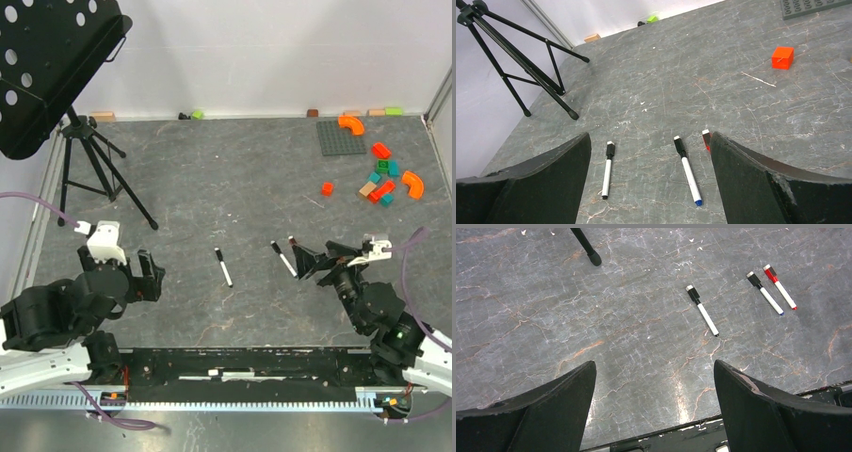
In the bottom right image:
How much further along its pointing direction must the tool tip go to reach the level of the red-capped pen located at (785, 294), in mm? 267 millimeters from the fingertips.
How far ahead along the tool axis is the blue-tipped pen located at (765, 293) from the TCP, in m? 0.261 meters or so.
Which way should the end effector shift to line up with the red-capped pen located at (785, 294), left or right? Right, judging by the image.
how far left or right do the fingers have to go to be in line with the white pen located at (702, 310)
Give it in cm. 9.0 centimeters right or so.
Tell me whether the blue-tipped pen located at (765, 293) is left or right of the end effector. Right, judging by the image.
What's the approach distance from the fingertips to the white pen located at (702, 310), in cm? Roughly 20.9 centimeters.
